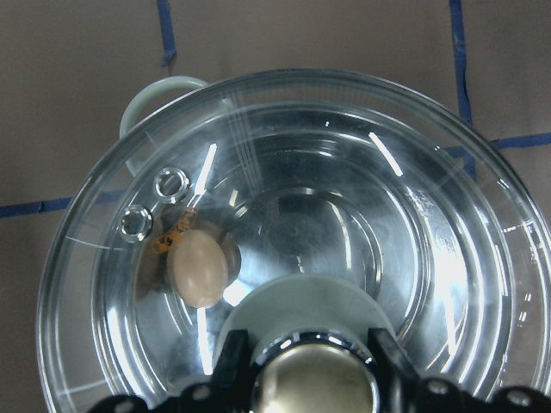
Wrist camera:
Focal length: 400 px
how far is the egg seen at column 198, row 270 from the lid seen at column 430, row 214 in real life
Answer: 15.8 cm
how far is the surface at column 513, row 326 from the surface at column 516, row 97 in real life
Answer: 21.1 cm
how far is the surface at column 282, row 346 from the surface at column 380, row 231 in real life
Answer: 17.5 cm
